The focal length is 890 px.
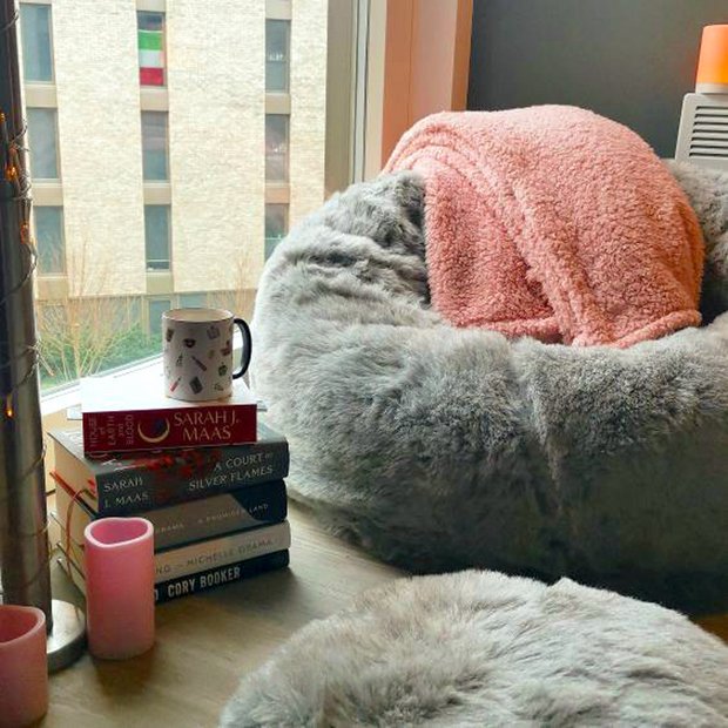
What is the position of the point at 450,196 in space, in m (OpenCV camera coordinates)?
(0.14, -0.27, 1.45)

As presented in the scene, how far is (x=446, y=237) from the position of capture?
142 cm

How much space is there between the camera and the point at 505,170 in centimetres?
143

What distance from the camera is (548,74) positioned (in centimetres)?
213

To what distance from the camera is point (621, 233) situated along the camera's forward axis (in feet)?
4.51

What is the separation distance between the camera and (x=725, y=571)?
1.02 metres

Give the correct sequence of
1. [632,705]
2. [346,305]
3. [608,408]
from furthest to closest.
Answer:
[346,305]
[608,408]
[632,705]

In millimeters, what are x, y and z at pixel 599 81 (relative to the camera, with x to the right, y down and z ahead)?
(556, -668, 2113)

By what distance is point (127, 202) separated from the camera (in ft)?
4.96

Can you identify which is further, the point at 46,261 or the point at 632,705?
the point at 46,261

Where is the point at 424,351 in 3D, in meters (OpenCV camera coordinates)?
(0.07, -0.01, 1.04)

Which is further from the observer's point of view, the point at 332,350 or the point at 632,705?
the point at 332,350

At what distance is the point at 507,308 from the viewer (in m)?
1.38

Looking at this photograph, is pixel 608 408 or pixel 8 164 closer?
pixel 8 164

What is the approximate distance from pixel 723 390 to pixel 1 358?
739 mm

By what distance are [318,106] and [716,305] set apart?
93cm

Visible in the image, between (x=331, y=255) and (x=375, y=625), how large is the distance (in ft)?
2.19

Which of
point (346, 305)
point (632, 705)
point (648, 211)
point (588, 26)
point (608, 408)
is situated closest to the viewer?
point (632, 705)

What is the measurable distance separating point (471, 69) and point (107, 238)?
1.04 metres

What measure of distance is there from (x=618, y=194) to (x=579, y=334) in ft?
0.81

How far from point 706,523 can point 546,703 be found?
41cm

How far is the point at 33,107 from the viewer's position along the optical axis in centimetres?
133

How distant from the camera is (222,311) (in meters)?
1.04
